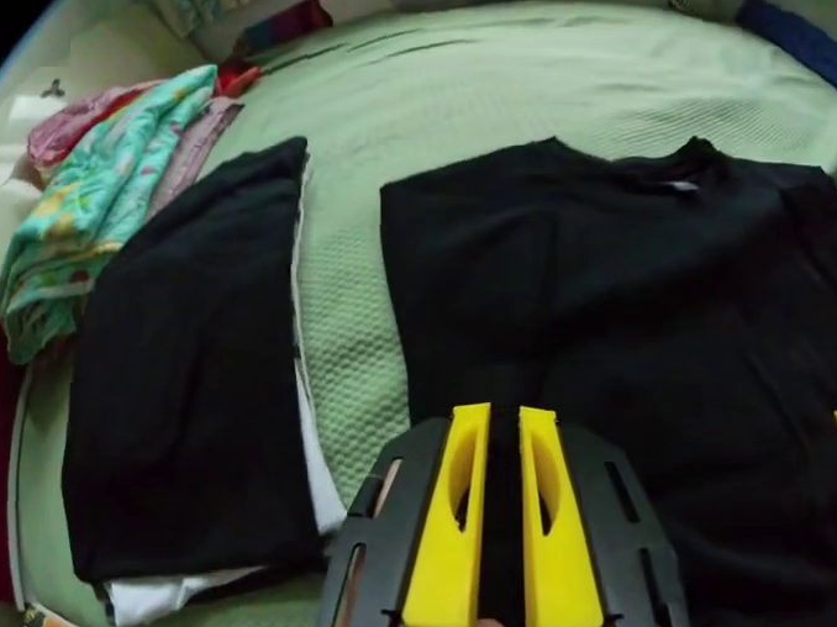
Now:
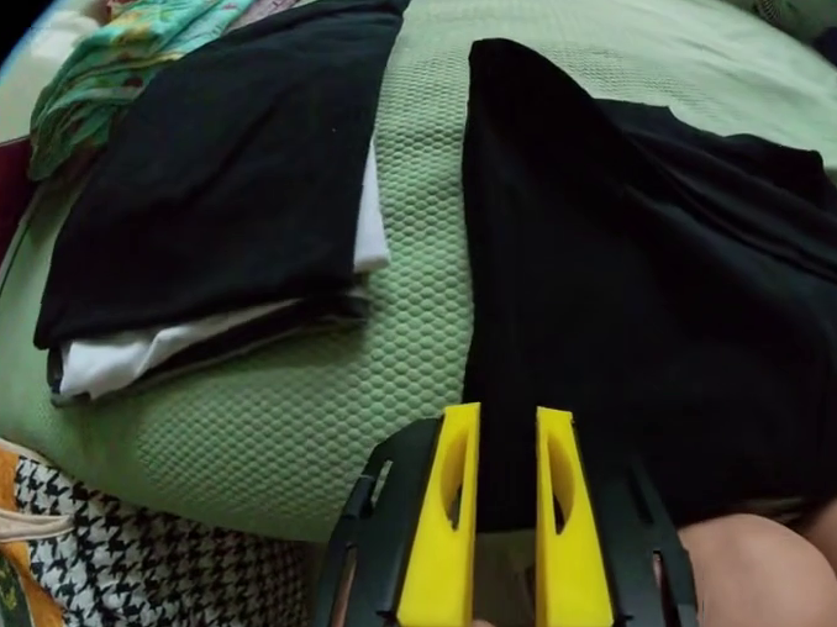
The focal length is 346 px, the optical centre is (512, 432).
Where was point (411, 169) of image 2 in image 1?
[345, 396]
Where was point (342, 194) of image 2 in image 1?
[288, 458]
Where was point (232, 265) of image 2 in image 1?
[223, 532]
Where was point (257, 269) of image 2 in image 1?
[244, 538]
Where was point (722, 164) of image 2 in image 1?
[663, 276]
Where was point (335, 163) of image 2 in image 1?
[273, 421]
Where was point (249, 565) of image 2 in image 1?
out of view
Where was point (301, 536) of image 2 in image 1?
out of view
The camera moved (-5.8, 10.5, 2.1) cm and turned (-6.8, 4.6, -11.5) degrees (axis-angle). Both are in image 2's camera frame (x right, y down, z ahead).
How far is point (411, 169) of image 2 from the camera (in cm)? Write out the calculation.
Same point in image 1: (345, 396)
Lens distortion: too large to triangulate
Depth by eye ≈ 19.5 cm
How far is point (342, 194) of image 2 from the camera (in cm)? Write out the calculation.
Same point in image 1: (288, 458)
Lens distortion: too large to triangulate
Depth by eye ≈ 16.3 cm
